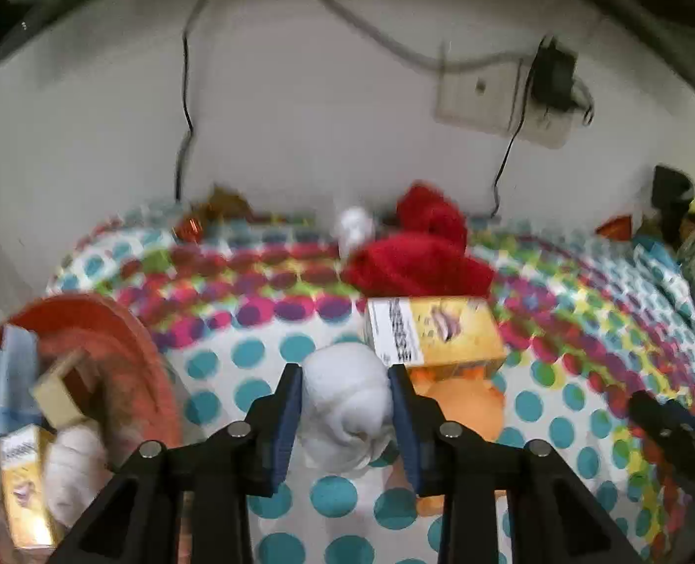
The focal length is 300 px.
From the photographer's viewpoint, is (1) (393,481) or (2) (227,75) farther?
(2) (227,75)

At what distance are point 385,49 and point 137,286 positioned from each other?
31.9cm

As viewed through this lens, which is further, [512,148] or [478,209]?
[478,209]

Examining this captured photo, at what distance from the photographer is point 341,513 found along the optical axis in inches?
4.87

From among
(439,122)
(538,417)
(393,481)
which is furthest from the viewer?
(439,122)

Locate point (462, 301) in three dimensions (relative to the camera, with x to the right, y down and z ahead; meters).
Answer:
(0.079, 0.013, 0.199)

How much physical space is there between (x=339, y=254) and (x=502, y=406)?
0.191m

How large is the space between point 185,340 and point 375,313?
0.142 m

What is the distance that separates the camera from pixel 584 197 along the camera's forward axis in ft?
1.029

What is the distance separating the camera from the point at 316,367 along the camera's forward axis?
119mm

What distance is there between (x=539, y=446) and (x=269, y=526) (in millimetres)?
135

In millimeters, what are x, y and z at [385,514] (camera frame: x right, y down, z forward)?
(20, 121, 123)

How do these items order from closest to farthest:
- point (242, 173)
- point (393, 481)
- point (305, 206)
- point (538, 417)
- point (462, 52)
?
point (393, 481), point (538, 417), point (462, 52), point (242, 173), point (305, 206)

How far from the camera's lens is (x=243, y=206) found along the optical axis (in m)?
0.332

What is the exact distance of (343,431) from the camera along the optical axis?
0.111m

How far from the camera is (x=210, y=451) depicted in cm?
6.3

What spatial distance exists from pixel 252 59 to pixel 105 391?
314mm

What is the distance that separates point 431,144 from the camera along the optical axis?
0.289 metres

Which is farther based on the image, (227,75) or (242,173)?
(242,173)

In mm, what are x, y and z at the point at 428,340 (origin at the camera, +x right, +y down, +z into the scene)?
(49, 35, 175)

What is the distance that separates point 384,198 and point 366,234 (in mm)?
98

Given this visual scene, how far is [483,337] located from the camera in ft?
0.580

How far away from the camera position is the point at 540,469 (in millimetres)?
54
